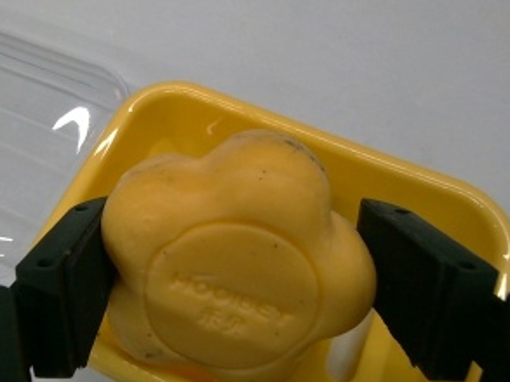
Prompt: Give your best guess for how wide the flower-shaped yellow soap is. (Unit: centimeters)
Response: 5.4 centimeters

